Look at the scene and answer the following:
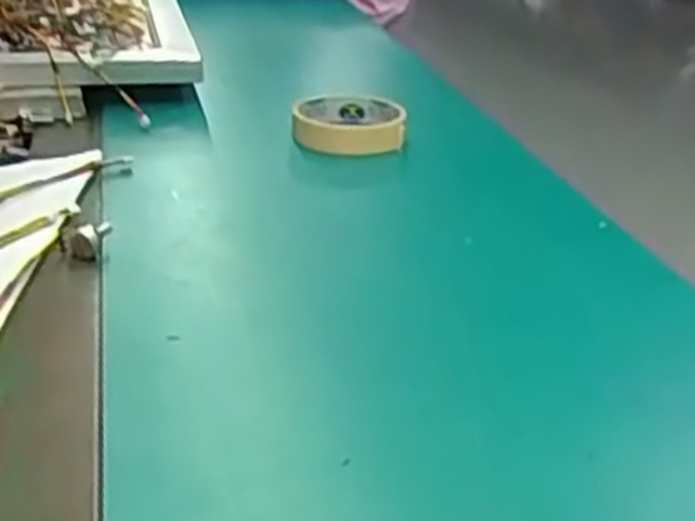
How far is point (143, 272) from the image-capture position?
57.4 cm

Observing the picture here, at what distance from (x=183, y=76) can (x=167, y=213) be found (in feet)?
0.798

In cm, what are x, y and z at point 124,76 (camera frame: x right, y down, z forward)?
(-18.1, -14.9, 84.4)

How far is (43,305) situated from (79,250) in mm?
52

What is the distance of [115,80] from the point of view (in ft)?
2.746

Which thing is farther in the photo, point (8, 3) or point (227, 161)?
point (8, 3)

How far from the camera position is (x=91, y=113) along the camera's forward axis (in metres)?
0.840

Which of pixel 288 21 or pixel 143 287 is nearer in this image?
pixel 143 287

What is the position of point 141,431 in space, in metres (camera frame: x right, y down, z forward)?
(-0.116, 0.096, 0.586)

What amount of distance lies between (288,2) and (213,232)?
89.1 cm

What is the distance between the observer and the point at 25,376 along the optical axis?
1.486 ft

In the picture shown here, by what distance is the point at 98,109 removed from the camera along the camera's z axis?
2.750 feet

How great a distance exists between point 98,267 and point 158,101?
308 millimetres

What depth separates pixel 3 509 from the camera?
36.5 cm

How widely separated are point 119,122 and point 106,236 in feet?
0.820

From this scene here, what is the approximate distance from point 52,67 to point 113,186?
0.195 metres

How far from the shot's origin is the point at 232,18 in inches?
54.09

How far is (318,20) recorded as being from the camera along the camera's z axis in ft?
4.604

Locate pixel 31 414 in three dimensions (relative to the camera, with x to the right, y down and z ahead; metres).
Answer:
(-0.127, 0.062, 0.423)

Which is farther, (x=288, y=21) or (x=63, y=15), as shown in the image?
(x=288, y=21)

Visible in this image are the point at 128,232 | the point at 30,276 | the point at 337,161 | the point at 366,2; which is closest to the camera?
the point at 30,276

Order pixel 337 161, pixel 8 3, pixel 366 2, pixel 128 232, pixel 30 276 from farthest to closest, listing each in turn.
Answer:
pixel 366 2
pixel 8 3
pixel 337 161
pixel 128 232
pixel 30 276

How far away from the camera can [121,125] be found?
807 millimetres
